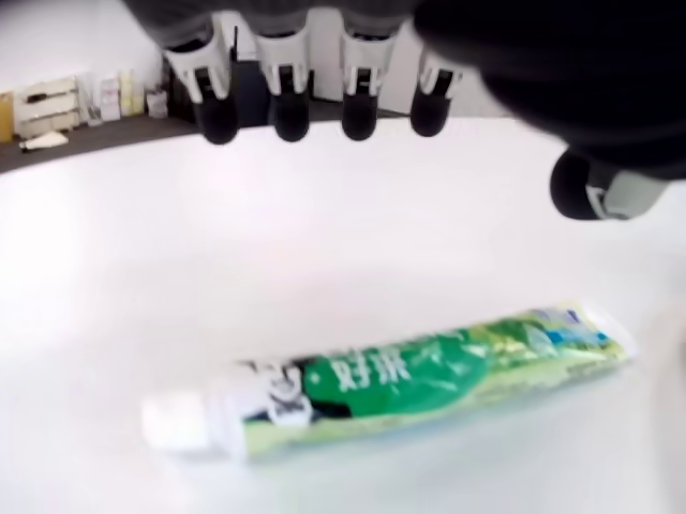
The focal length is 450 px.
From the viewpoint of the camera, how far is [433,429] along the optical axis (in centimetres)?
14.0

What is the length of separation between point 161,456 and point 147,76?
6.53 meters

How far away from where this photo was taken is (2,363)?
148 millimetres

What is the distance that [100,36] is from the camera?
4.69m

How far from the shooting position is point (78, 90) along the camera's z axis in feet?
15.88

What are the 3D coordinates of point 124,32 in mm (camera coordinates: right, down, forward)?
(-2957, -3111, 4898)

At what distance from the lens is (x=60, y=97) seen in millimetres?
4635

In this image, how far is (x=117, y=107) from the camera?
210.12 inches

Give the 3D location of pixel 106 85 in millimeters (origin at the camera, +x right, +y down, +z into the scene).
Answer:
(-3207, -2390, 5086)

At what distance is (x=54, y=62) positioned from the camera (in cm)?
441.8

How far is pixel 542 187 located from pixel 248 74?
3.39 metres

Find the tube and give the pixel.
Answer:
(398, 383)

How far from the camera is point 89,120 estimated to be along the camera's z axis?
201.55 inches
